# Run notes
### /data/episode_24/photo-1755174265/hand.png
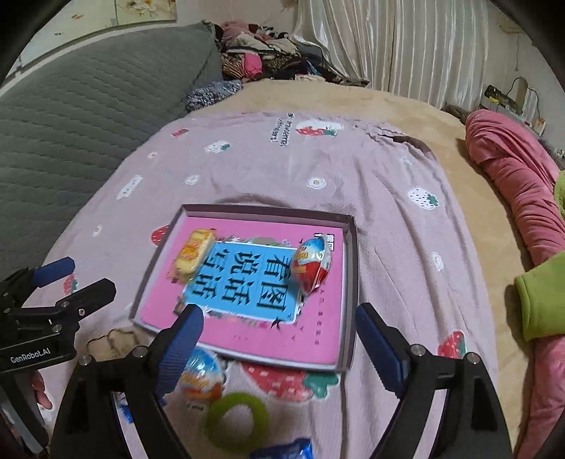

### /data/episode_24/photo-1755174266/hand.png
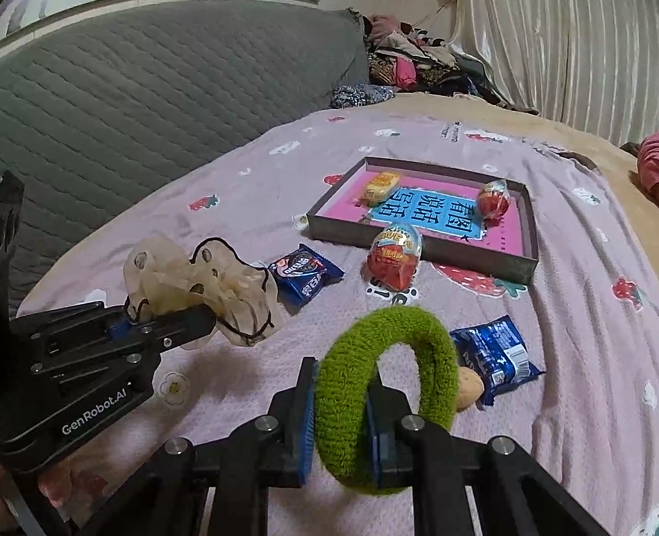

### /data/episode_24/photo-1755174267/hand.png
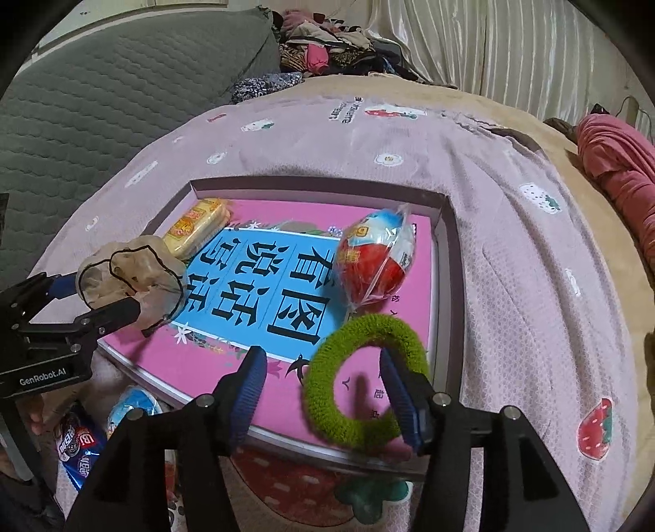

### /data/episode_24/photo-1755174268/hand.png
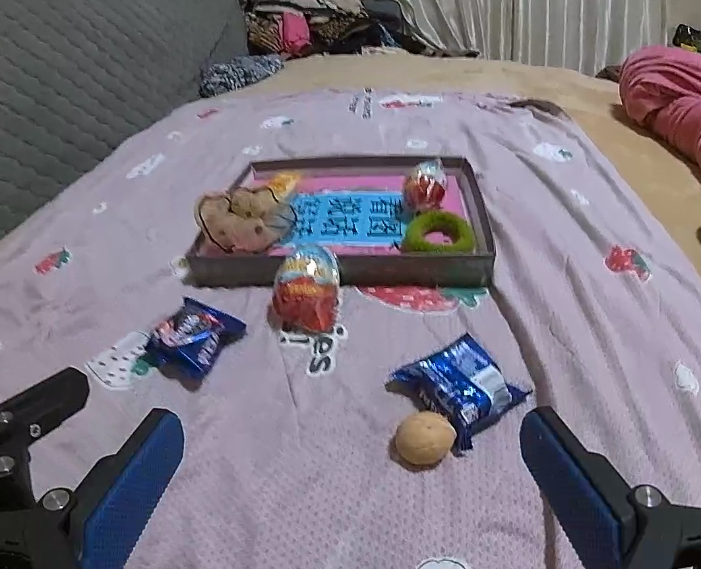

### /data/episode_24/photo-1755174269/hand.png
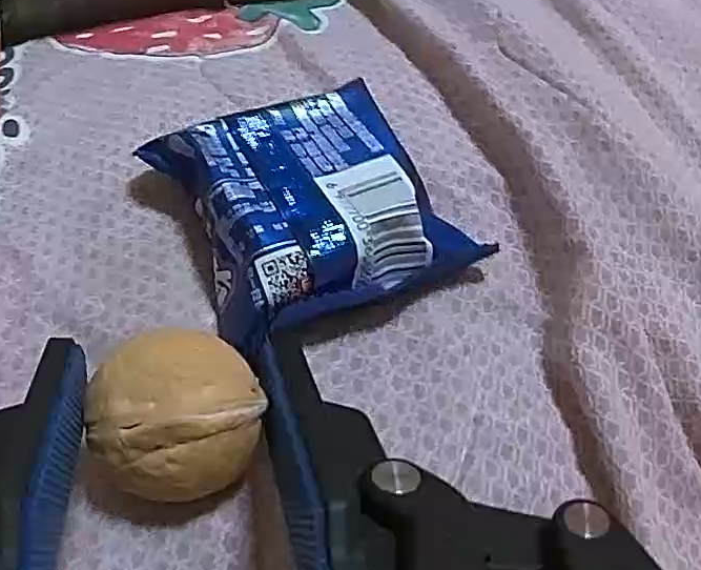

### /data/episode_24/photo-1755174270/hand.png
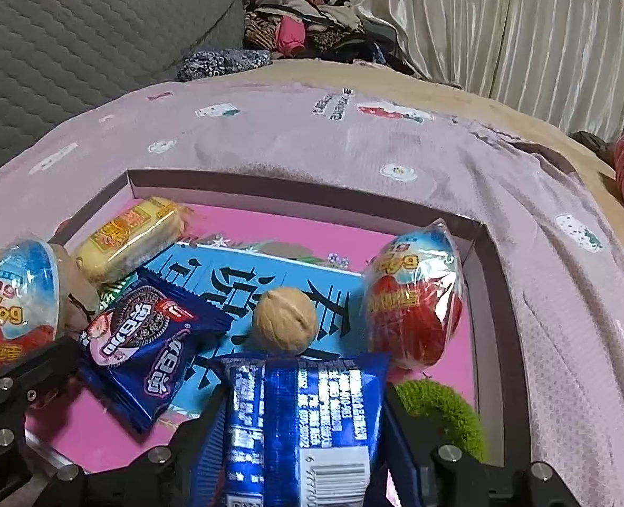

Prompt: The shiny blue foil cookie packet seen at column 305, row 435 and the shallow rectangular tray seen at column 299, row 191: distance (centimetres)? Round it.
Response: Roughly 19 centimeters

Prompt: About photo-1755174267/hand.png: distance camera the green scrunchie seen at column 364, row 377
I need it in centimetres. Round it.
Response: Roughly 15 centimeters

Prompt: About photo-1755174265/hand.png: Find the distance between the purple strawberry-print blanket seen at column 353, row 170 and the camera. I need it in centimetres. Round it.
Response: Roughly 42 centimeters

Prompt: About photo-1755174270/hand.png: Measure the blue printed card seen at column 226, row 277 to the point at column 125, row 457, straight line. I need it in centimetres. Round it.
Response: Roughly 12 centimeters

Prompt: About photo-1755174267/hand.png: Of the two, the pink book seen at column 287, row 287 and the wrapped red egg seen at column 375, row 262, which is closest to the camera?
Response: The wrapped red egg

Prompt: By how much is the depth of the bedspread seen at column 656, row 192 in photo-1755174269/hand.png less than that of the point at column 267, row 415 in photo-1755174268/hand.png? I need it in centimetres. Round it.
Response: 9 centimeters

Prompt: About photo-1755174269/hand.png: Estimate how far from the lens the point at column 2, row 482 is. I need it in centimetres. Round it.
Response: Roughly 7 centimeters

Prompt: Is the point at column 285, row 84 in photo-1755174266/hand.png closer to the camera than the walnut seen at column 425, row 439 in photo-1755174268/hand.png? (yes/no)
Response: No

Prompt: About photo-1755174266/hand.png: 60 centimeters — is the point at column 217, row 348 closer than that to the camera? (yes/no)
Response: Yes

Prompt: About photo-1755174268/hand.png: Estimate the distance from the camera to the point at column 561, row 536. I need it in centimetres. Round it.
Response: Roughly 17 centimeters

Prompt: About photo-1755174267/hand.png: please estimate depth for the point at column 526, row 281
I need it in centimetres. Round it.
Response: Roughly 17 centimeters

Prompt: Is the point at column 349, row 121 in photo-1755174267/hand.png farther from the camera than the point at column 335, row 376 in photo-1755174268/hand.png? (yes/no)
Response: Yes

